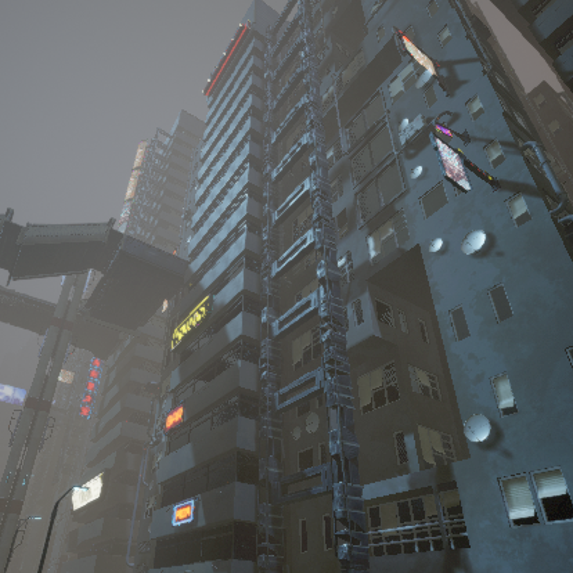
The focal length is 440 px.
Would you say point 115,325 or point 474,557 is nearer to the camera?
point 474,557

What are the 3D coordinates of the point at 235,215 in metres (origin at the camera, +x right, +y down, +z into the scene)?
(-3.49, -4.60, 29.87)

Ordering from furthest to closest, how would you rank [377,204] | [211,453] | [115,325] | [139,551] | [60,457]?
1. [60,457]
2. [115,325]
3. [139,551]
4. [377,204]
5. [211,453]

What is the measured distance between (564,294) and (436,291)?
4481 mm

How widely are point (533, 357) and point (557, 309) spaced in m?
1.54

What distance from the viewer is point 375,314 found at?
20.3 meters

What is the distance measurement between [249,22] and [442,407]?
41020mm

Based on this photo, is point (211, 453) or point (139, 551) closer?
point (211, 453)

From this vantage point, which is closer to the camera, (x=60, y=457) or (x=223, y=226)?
(x=223, y=226)

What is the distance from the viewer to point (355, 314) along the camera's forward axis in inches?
828

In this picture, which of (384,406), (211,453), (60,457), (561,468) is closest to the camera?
(561,468)

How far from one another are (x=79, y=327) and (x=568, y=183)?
1775 inches

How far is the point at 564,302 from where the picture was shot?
13.7 metres

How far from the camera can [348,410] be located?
654 inches

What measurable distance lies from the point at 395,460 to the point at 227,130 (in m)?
30.6

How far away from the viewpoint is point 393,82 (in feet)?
85.5

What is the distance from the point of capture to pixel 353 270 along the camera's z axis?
22.3 meters

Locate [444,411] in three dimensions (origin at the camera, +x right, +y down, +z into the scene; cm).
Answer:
(687, 559, 1974)

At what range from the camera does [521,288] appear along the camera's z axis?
48.9ft

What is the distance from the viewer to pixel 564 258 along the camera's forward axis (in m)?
14.2

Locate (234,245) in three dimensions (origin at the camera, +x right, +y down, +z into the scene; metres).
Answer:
(-3.38, -2.45, 28.10)

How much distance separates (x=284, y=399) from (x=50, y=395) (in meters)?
30.1

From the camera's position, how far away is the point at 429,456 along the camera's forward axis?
17.7m
